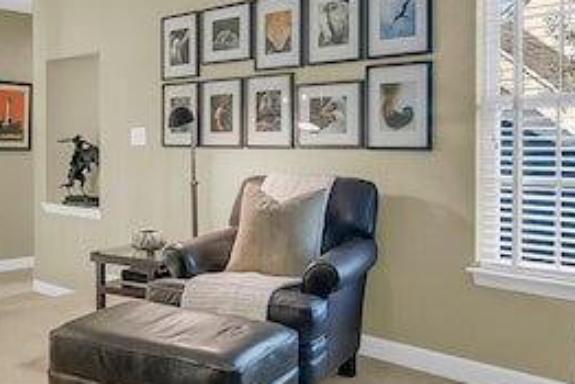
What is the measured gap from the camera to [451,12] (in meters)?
3.60

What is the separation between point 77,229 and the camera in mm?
5579

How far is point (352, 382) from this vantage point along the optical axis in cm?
353

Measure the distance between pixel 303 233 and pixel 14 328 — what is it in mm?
2059

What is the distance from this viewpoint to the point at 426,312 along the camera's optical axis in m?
3.72

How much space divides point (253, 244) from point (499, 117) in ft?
4.29

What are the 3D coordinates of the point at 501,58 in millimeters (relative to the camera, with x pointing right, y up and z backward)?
(989, 633, -3513)

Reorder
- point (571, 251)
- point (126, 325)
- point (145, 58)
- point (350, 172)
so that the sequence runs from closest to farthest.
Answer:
point (126, 325) < point (571, 251) < point (350, 172) < point (145, 58)

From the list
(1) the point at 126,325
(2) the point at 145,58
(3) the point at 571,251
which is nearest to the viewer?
(1) the point at 126,325

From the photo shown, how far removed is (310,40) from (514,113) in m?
1.20

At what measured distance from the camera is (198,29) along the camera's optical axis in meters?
4.64

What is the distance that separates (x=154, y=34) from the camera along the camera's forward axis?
16.2ft

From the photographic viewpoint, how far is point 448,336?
3.66 m

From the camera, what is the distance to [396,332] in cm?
384

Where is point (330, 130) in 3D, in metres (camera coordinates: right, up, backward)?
(0.22, 0.34, -4.03)

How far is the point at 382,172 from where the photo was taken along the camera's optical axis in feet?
12.7

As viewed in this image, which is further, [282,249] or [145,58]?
[145,58]

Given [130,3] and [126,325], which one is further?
[130,3]

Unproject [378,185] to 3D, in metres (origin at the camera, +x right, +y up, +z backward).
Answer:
(0.47, 0.04, -3.88)

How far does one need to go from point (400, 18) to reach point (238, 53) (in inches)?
44.2

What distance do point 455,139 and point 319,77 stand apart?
0.89m

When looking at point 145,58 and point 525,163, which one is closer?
point 525,163

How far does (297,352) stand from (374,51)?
178cm
